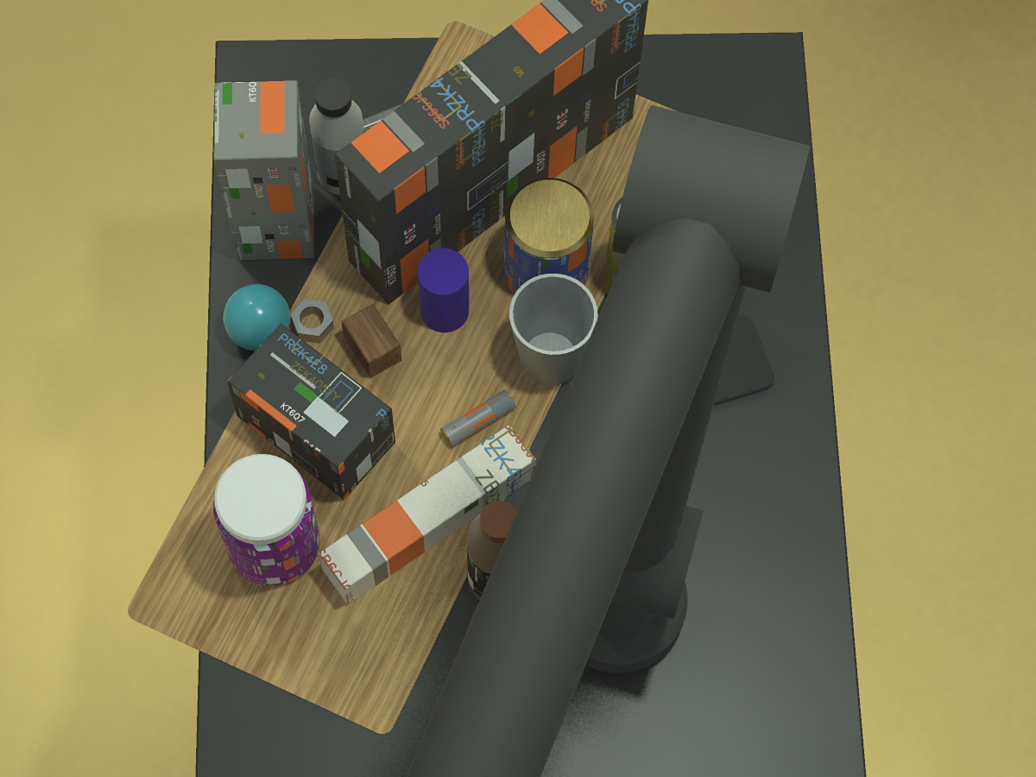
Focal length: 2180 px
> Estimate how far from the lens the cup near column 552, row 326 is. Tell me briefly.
Roughly 1.88 m.
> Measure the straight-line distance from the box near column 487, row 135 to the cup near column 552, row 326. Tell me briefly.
Just about 0.20 m.
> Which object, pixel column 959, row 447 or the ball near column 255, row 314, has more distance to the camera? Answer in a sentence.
That's pixel column 959, row 447.
